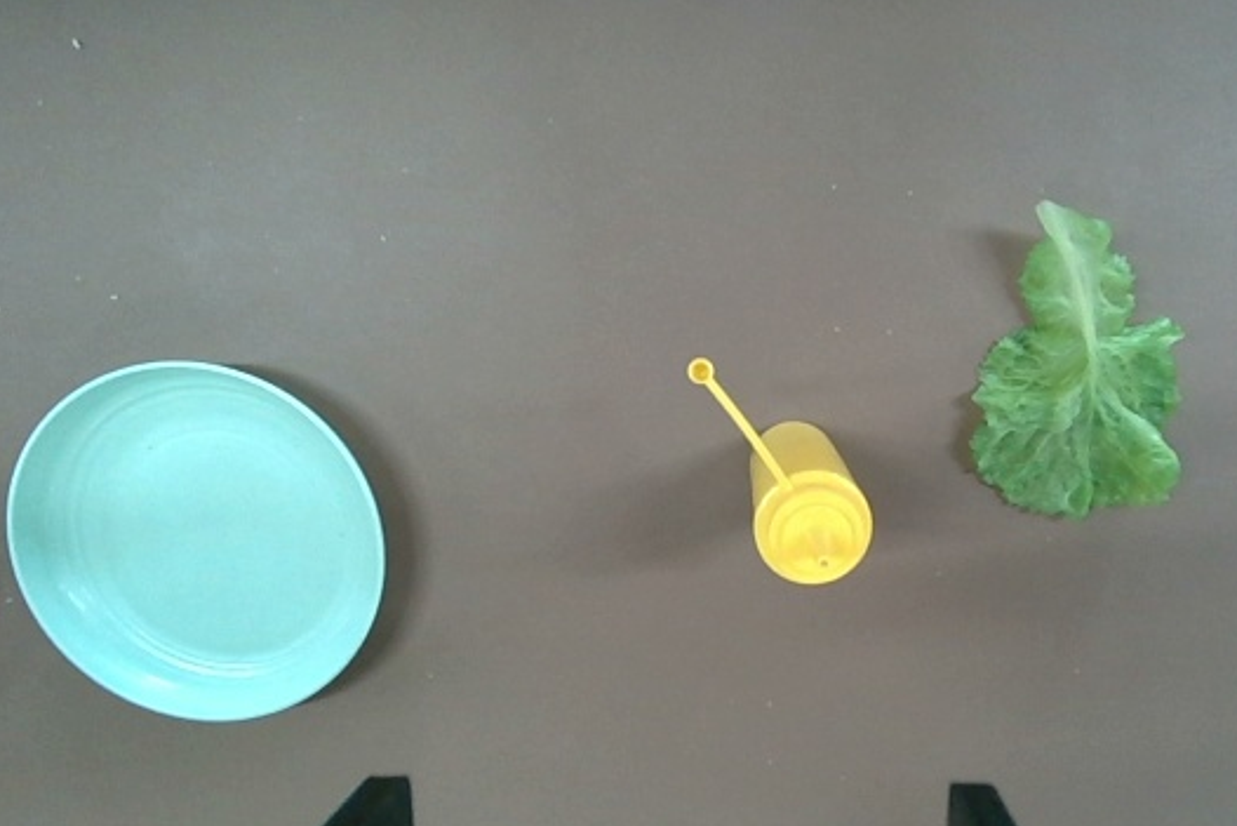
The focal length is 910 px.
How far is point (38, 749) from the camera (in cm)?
53.1
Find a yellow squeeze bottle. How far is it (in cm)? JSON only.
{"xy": [814, 521], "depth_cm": 35.5}
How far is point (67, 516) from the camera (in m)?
0.492
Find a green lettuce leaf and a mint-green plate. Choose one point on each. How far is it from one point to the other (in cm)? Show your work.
Green lettuce leaf: at (1075, 396), depth ≈ 47.7 cm
Mint-green plate: at (196, 528), depth ≈ 50.0 cm
Gap across the image ≈ 48.3 cm
Depth gap = 50.0 - 47.7 = 2.3 cm
Distance = sqrt(gap across the image^2 + depth gap^2) = sqrt(48.3^2 + 2.3^2) = 48.4 cm
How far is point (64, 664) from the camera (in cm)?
52.1
